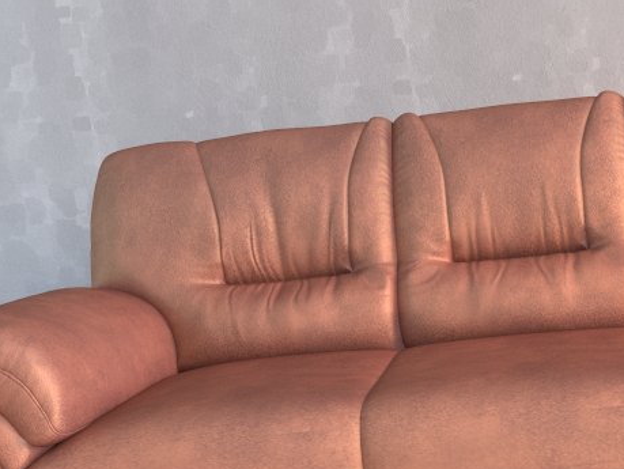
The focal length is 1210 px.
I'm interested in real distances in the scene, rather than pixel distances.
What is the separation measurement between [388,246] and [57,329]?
78 cm

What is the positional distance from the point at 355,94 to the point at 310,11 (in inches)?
11.8

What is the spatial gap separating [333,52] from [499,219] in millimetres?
1276

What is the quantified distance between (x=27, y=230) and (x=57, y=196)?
15 centimetres

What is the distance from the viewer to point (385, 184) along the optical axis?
2.79m

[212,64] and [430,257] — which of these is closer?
[430,257]

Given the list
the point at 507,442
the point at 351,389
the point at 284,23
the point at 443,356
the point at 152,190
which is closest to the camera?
the point at 507,442

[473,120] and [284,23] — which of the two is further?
[284,23]

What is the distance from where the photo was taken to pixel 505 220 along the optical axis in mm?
2692

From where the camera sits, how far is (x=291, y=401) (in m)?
2.17

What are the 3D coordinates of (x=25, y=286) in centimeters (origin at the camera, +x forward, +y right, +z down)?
(405, -93, 17)

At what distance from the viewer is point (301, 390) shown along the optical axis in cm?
223

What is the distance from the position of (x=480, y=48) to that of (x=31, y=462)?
6.70 ft

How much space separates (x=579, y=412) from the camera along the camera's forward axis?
200cm

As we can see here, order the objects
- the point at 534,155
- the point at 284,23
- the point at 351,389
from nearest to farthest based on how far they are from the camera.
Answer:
the point at 351,389, the point at 534,155, the point at 284,23

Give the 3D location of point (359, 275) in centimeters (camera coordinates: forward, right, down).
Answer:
(274, 11, 9)

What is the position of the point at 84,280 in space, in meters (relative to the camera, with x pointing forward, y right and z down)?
(4.01, -0.73, 0.15)

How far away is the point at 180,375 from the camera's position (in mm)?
2652

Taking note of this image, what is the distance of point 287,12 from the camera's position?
12.5 ft

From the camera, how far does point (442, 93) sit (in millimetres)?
3735

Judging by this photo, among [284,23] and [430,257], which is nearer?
[430,257]

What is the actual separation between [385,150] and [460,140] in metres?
0.18

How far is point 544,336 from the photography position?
2491 millimetres
